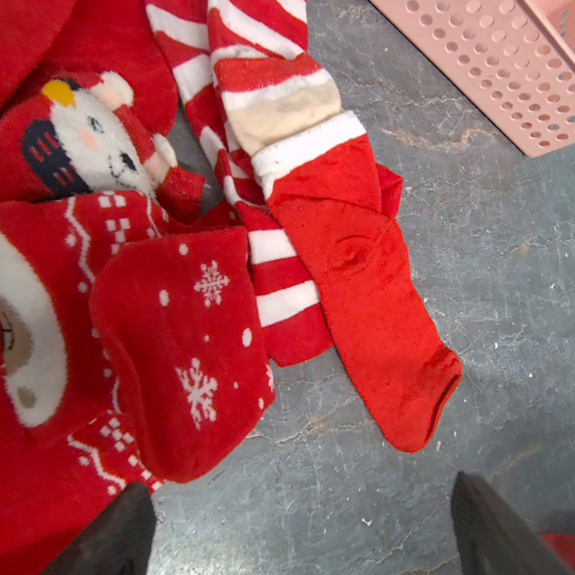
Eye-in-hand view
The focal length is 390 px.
With the camera held level facing north, which way from centre lies the Santa sock at (173, 304), west or east?
west
Which side edge, right or left, could the basket at (502, 13) reach only after the longer sideways trip?
left
Of left or right, which half of the picture lacks the basket at (502, 13)?
left
